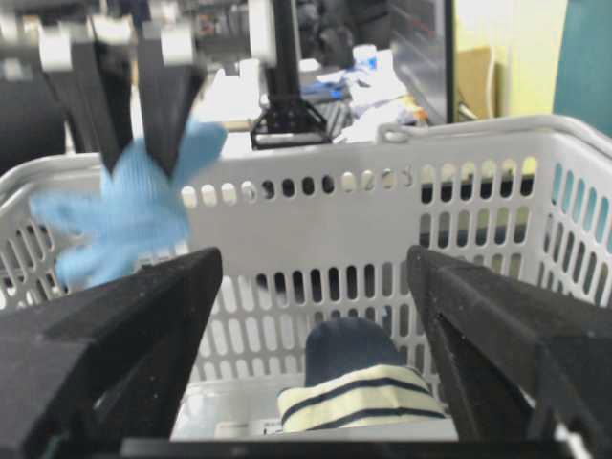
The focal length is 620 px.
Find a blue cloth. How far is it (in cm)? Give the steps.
Location: (137, 219)
Opposite edges: (117, 161), (165, 247)
Apparent size = √((165 - 117)² + (247 - 161)²) = 98 px
Physical size ≈ 4.4 cm
Distance from the camera = focal length · physical size / apparent size = 620 · 4.4 / 98 = 27.8 cm
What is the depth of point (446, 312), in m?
0.124
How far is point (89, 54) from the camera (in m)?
0.266
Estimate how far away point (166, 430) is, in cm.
11.9
